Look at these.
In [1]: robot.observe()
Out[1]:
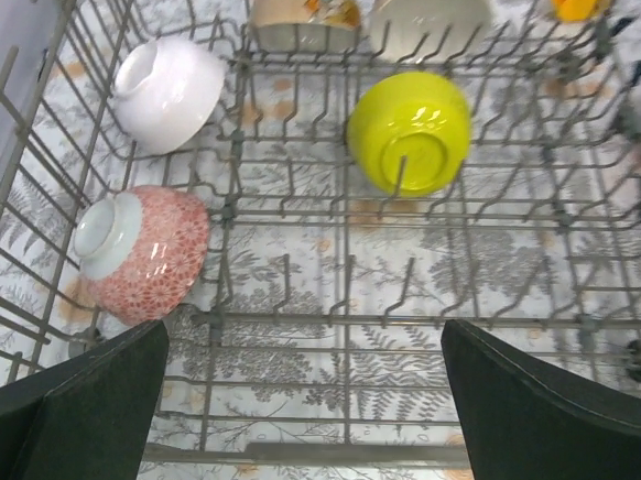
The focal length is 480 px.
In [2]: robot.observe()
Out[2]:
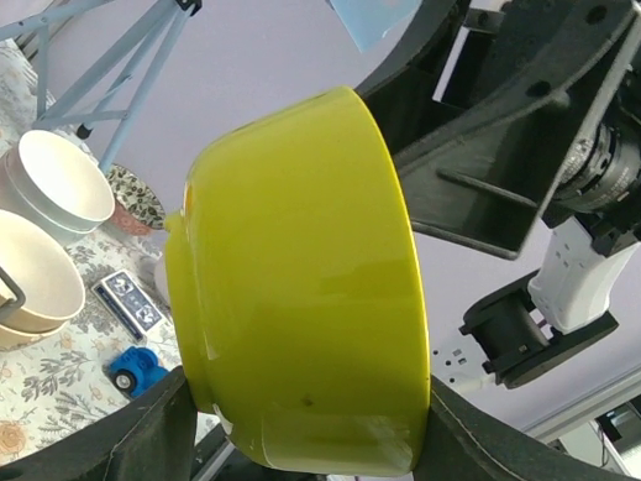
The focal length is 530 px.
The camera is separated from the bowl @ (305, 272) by 10.9 centimetres.
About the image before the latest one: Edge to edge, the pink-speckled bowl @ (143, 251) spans 9.7 centimetres.
